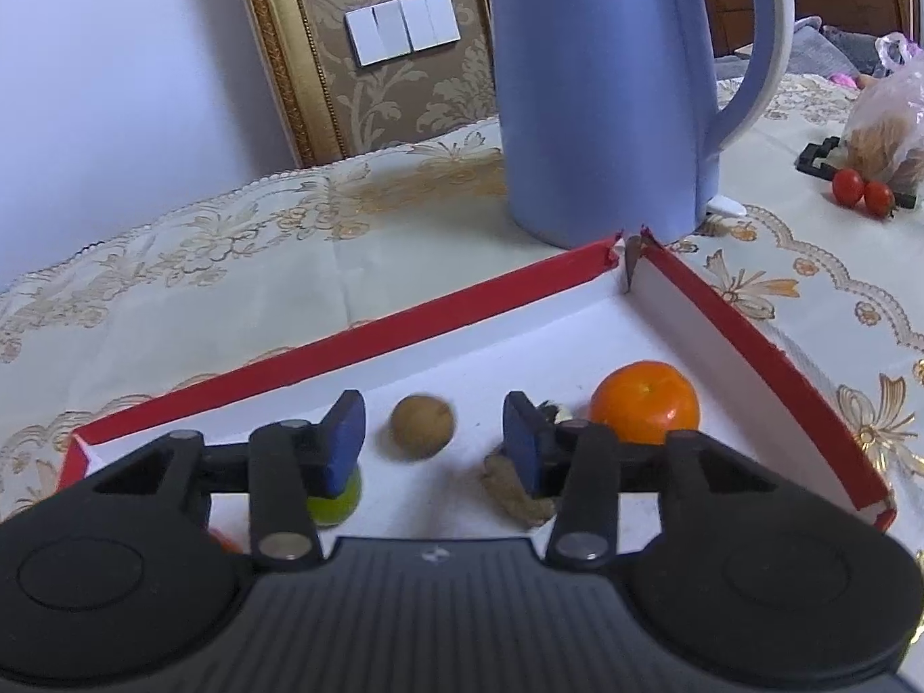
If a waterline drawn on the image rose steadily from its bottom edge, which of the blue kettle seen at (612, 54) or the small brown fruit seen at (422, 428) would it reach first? the small brown fruit
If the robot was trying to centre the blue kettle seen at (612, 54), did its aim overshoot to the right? no
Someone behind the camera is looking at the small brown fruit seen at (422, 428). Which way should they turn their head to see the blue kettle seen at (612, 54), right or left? right
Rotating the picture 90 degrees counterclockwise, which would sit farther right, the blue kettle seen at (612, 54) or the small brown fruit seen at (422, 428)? the small brown fruit
